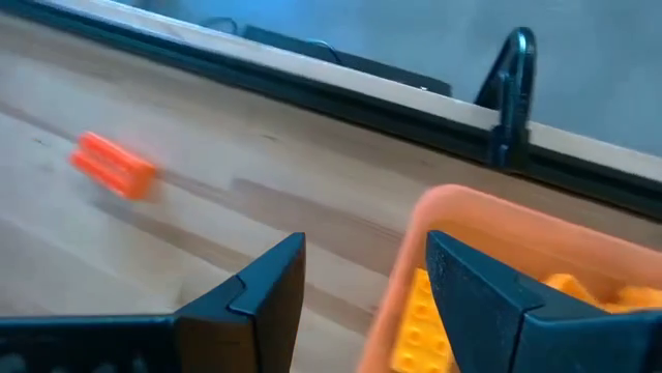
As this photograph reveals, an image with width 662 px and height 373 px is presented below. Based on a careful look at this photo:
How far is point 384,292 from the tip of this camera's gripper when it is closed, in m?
0.14

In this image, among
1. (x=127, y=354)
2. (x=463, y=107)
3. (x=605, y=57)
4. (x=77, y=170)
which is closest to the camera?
(x=127, y=354)

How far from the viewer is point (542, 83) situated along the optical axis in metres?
1.04

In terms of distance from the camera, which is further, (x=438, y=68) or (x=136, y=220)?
(x=438, y=68)

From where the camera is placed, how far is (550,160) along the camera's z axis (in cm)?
21.4

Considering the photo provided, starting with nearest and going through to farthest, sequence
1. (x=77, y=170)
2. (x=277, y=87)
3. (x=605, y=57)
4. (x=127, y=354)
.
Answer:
1. (x=127, y=354)
2. (x=277, y=87)
3. (x=77, y=170)
4. (x=605, y=57)

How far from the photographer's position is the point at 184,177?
283 millimetres

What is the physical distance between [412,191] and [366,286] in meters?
0.08

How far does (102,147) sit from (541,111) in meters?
1.13

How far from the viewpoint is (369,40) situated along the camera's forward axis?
1162 mm

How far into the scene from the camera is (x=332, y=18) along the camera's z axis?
3.934 feet

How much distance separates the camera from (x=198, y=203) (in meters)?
0.28

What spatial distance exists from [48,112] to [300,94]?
0.26m

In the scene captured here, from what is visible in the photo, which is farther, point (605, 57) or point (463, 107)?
point (605, 57)

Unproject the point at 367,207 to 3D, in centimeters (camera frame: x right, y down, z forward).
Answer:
(2.3, 1.6, 25.2)

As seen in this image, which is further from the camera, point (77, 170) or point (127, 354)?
point (77, 170)

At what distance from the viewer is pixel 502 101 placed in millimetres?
222

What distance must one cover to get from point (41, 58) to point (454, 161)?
0.41 m

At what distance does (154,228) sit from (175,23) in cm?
18.8

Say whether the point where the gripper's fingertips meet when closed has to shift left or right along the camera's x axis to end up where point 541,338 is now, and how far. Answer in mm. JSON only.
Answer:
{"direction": "right", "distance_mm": 23}

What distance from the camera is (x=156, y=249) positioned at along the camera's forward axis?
27.5cm

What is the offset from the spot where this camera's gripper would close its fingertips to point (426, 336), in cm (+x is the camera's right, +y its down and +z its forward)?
(4.4, 7.3, 9.5)

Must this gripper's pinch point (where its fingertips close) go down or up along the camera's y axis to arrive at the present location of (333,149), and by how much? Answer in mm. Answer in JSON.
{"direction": "up", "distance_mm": 48}

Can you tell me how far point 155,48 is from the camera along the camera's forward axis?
0.995 feet

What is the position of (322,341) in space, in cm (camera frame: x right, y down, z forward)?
(-1.1, 11.1, 24.0)

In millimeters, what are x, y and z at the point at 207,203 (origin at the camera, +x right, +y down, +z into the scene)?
(-106, 14, 275)

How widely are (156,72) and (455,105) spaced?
0.869ft
